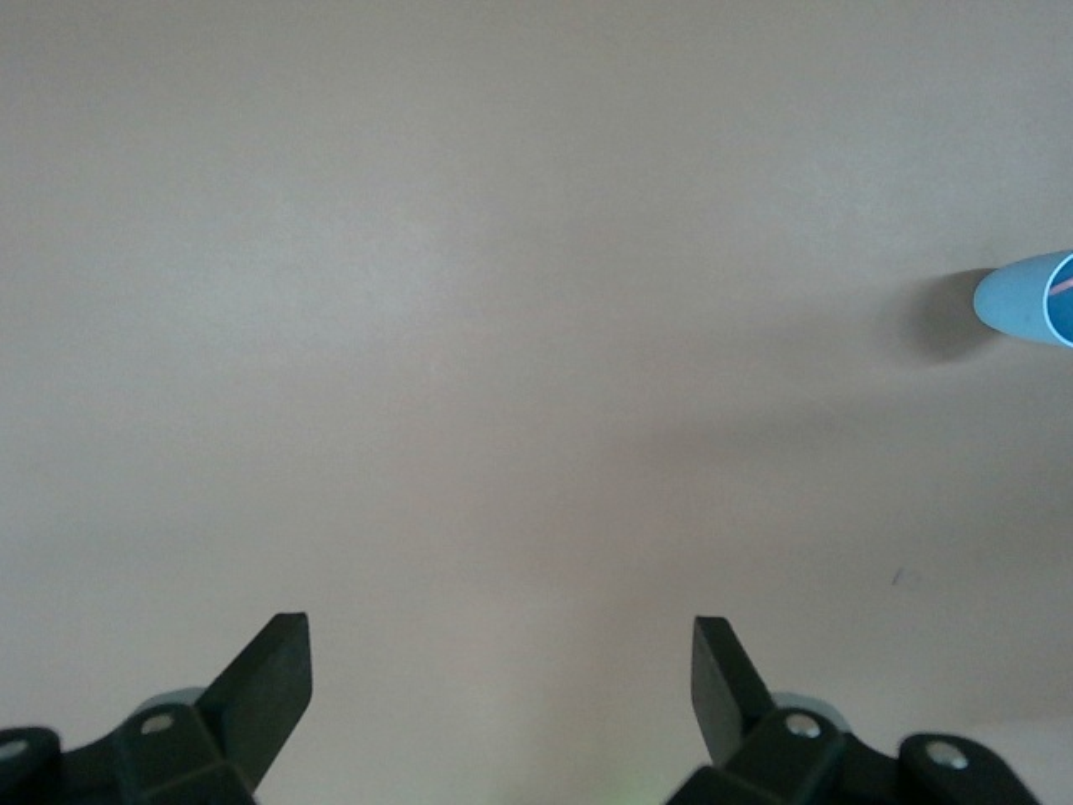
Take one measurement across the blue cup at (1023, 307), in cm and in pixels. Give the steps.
Real span: about 6.4 cm
Endpoints: (1023, 260), (1023, 337)
Apparent span = 337 - 260 = 77 px
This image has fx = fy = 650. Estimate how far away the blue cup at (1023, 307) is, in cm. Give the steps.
Distance = focal length * real span / apparent span = 650 * 6.4 / 77 = 54.0 cm
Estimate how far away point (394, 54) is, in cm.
55.8
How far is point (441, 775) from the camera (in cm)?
67.3
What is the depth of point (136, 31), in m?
0.558
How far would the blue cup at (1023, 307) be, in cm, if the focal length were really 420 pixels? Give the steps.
Distance = focal length * real span / apparent span = 420 * 6.4 / 77 = 34.9 cm
